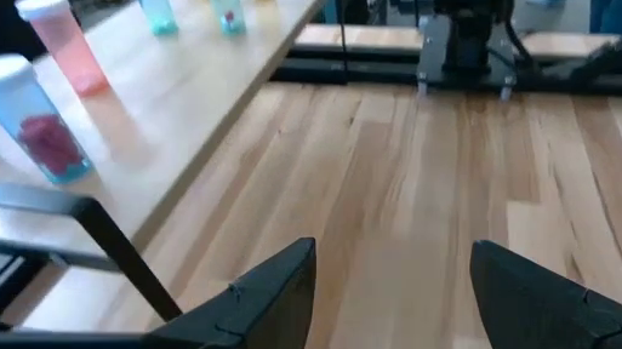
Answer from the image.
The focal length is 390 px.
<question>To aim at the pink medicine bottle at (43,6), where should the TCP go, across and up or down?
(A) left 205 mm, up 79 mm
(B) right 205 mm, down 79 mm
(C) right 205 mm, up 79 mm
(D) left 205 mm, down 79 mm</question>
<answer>A</answer>
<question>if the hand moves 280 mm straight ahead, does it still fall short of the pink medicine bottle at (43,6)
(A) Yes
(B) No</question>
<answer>B</answer>
